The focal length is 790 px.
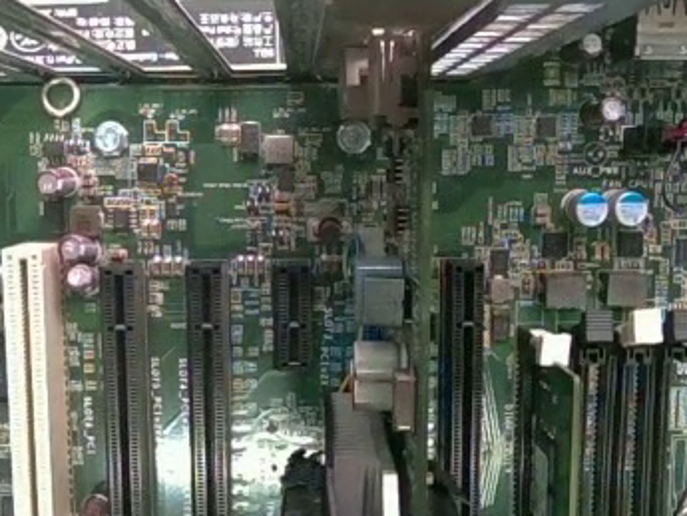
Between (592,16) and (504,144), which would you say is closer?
(592,16)

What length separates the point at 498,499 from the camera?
0.200 m

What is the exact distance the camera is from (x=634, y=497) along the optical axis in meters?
0.202

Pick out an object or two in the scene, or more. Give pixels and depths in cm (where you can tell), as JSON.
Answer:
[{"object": "gpu", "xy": [367, 349]}, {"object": "motherboard", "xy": [224, 182], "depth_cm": 18.9}]

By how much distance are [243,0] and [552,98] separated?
3.07 inches

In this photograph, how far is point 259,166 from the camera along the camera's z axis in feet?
0.620

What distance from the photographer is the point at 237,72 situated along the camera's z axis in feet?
0.586

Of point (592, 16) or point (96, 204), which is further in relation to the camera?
point (96, 204)

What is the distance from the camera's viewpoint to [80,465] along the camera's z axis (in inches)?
7.61

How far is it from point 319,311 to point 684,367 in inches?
3.65

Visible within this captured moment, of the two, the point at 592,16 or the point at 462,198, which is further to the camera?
the point at 462,198

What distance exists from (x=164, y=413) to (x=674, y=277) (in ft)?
0.429

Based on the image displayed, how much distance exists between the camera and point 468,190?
7.55 inches

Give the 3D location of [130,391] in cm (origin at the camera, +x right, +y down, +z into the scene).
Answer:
(-5.2, 3.3, 19.2)

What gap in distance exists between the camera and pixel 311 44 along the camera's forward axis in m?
0.136

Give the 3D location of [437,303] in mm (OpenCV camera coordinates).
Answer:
(23, 11, 192)

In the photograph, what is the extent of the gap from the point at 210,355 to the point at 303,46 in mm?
85

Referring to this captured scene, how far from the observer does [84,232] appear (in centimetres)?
18.7
